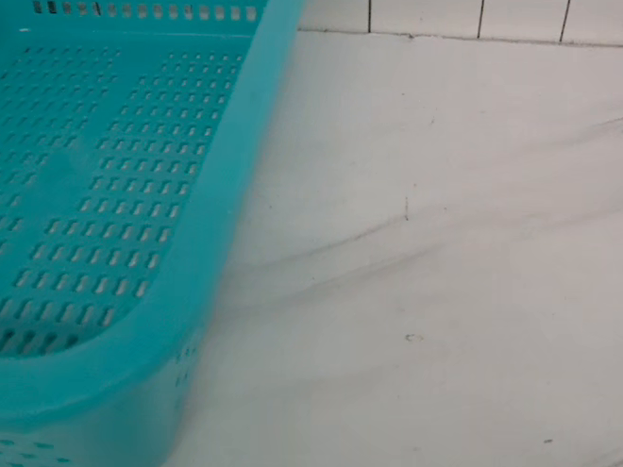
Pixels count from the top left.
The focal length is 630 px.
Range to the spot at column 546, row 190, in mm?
302 millimetres.
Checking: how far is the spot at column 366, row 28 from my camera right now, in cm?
44.0 centimetres.
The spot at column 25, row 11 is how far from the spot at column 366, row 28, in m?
0.230 metres.
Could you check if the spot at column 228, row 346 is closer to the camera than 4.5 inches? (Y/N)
N.
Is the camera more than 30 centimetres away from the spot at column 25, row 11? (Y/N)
Y.
